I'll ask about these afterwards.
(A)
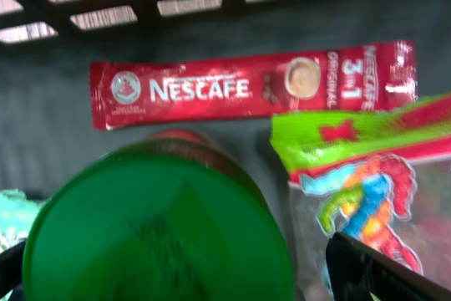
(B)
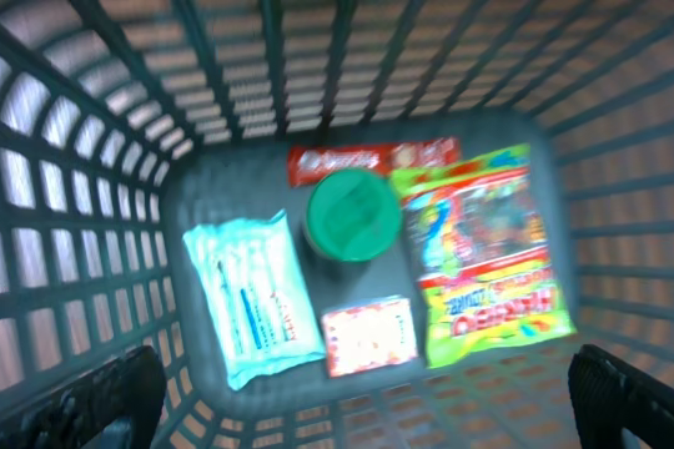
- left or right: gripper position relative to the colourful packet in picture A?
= left
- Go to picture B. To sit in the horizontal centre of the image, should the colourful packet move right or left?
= left
